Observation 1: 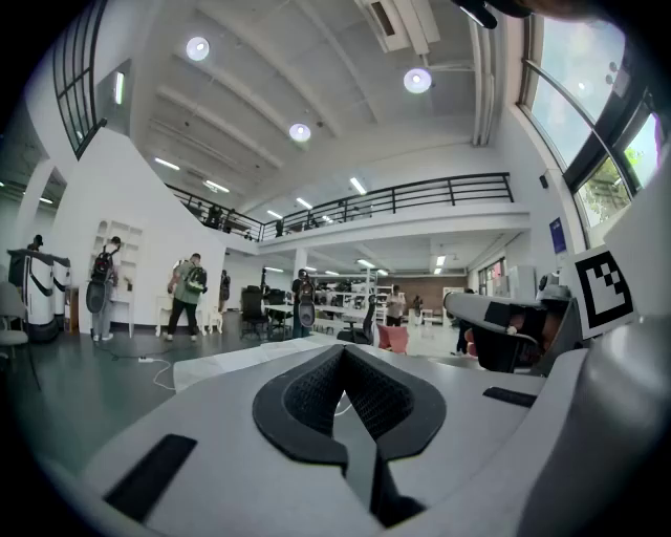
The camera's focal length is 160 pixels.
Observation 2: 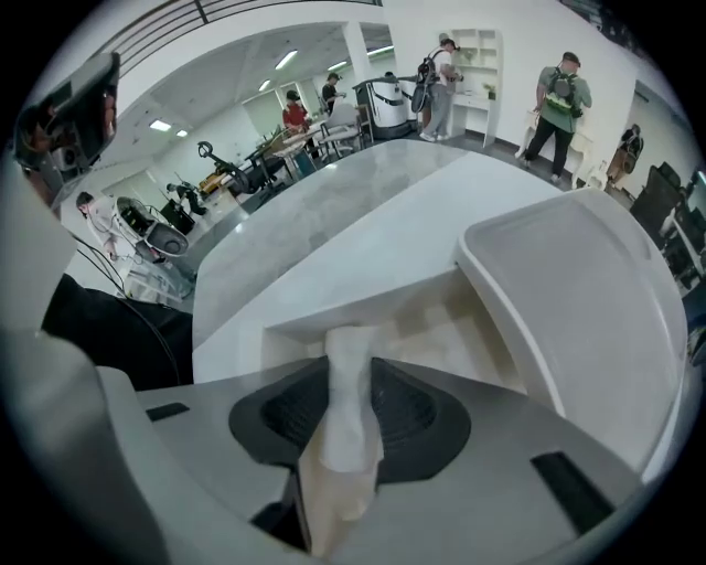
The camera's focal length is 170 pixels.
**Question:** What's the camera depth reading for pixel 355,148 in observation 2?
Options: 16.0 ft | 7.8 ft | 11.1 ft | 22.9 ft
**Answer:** 7.8 ft

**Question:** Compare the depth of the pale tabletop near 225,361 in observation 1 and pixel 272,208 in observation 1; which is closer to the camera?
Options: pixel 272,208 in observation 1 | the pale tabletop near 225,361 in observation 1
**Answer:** the pale tabletop near 225,361 in observation 1

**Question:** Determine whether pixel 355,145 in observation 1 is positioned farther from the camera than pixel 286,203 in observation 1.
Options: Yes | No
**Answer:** No

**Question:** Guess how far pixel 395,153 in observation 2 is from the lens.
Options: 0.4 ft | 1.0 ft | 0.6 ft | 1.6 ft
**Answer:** 1.0 ft

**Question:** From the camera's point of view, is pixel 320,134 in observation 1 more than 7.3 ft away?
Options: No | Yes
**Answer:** Yes

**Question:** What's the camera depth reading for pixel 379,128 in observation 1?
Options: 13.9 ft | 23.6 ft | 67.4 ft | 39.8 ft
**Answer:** 13.9 ft

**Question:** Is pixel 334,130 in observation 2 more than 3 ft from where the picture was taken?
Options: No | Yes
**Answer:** Yes

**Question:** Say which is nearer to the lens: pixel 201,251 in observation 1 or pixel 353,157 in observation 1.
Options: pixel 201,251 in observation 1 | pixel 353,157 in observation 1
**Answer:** pixel 201,251 in observation 1

